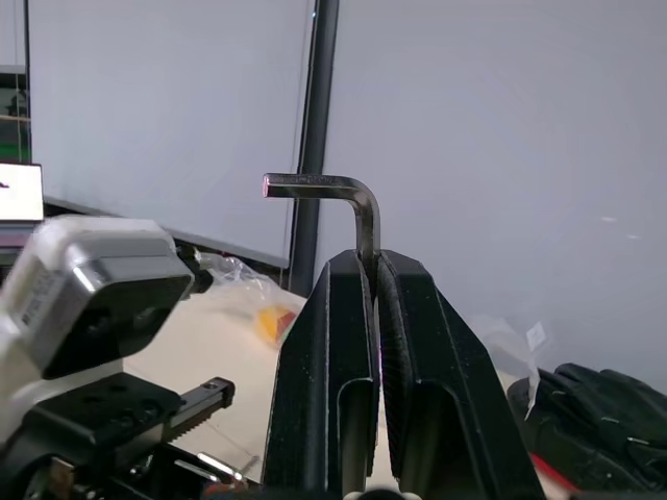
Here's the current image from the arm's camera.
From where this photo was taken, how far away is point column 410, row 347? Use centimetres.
6.3cm.
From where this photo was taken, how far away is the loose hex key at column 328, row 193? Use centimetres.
9.5cm.
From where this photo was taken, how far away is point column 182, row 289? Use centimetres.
14.3cm.
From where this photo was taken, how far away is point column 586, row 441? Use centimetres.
38.6cm.
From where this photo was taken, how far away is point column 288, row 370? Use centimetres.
6.3cm.
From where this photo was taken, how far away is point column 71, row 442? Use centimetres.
11.7cm.
